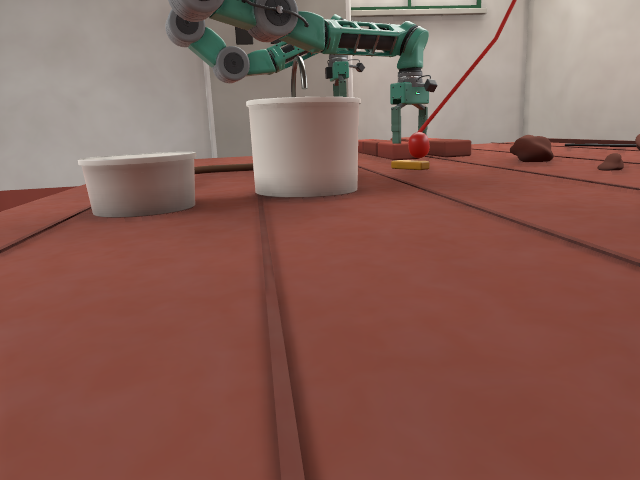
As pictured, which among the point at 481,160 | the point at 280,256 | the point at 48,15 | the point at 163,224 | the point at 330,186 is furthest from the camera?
the point at 48,15

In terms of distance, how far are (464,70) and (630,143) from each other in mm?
1291

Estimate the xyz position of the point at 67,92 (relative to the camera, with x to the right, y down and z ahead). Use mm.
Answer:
(-1357, -793, 2650)

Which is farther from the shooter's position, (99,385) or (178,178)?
(178,178)

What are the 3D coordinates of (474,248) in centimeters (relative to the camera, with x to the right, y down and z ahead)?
(15.1, 0.8, 48.1)

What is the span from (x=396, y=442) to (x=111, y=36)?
9.579 ft

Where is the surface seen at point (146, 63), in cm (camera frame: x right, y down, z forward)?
(-94.0, -95.6, 267.1)

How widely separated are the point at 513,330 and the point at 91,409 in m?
0.23

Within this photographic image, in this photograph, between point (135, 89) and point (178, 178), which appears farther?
point (135, 89)

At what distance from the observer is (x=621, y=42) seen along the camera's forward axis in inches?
86.09

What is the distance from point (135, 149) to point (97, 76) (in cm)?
42.2

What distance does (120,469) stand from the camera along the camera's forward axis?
187 millimetres

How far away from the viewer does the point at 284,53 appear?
1533mm

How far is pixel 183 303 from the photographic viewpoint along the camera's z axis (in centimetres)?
36.5

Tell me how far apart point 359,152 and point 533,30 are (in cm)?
149.6

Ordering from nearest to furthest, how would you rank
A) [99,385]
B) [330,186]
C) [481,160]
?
[99,385]
[330,186]
[481,160]

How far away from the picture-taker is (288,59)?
61.43 inches

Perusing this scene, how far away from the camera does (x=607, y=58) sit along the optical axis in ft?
7.48

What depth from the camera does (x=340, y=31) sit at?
1134 mm

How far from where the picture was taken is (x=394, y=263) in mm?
443

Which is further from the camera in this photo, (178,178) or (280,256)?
(178,178)

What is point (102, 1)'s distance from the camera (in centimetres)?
257.8

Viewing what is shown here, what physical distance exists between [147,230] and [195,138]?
2.26 metres
